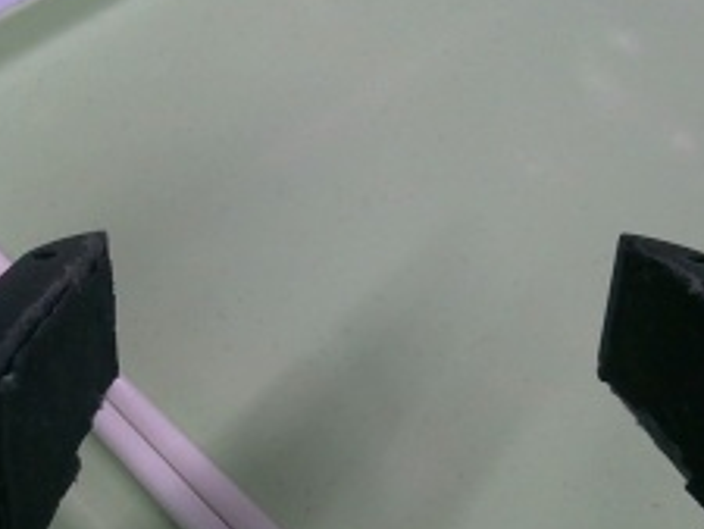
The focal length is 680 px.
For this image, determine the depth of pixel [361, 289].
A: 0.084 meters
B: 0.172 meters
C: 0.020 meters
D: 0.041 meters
B

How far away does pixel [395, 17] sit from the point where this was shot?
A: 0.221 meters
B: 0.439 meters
A

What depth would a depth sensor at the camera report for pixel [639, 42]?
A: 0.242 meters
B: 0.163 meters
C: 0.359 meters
A

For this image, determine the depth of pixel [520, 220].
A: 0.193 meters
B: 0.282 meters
A

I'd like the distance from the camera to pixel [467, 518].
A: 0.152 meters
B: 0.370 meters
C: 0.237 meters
A

